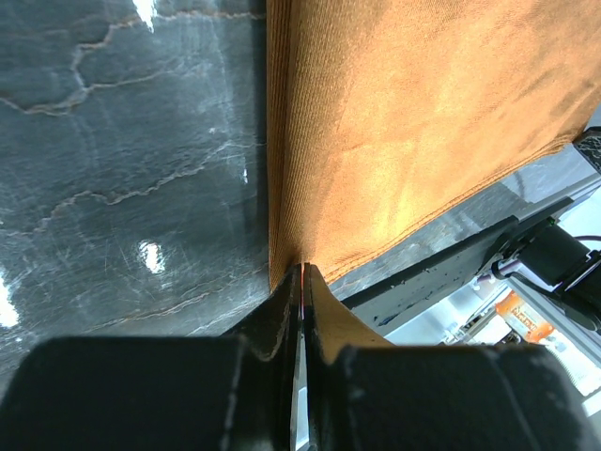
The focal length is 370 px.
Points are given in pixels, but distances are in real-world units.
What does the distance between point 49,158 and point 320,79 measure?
0.196 ft

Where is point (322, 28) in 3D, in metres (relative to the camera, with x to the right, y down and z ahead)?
(0.004, -0.043, 0.079)

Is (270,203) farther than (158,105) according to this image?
Yes

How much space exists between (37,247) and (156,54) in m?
0.05

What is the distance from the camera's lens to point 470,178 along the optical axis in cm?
19.9

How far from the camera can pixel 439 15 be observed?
0.325 feet

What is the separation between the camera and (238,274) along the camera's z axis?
0.450ft

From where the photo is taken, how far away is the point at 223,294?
0.463ft

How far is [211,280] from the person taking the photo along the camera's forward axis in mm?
129

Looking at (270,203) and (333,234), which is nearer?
(270,203)

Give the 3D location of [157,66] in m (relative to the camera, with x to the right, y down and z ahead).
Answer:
(-0.028, -0.030, 0.068)

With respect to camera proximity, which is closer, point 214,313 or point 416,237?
point 214,313

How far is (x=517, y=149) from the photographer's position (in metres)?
0.21

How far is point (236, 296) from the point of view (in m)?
0.15

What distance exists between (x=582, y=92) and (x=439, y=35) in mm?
160

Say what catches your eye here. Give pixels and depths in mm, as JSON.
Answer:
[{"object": "napkin", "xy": [413, 123], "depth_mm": 128}]

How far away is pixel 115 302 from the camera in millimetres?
107
